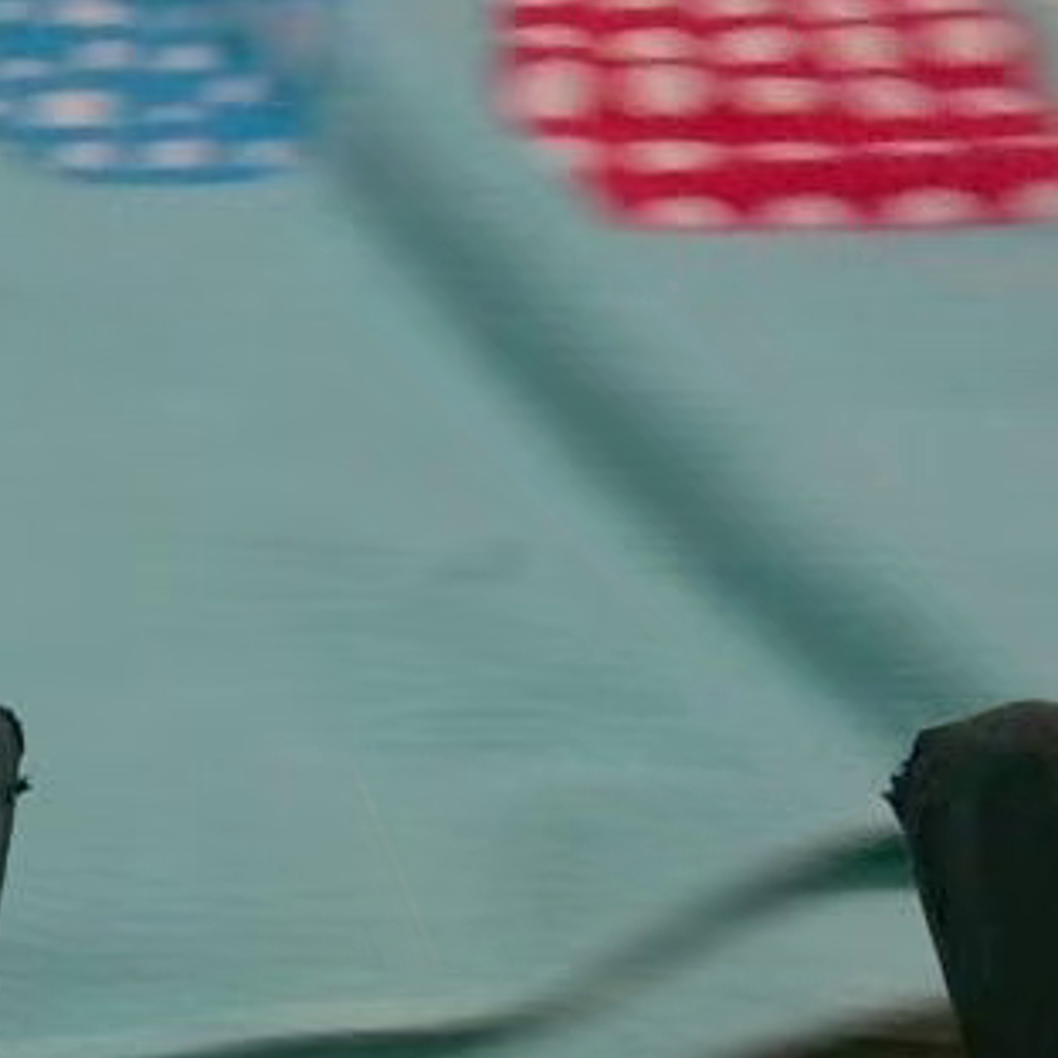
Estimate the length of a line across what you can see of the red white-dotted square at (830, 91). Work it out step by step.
Actual size ≈ 13.7 cm
Edge pixels: (503, 91), (1046, 91)
Size in pixels = 1046 − 503 = 543 px
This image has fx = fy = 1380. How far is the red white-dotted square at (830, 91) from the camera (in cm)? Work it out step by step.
Distance from the camera = focal length × actual size ÷ size in pixels = 1380 × 13.7 ÷ 543 = 34.8 cm
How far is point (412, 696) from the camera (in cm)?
20.3
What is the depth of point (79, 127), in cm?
32.4
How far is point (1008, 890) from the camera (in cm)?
8.7
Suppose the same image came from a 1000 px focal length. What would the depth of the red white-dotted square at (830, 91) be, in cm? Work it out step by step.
Distance from the camera = focal length × actual size ÷ size in pixels = 1000 × 13.7 ÷ 543 = 25.2 cm
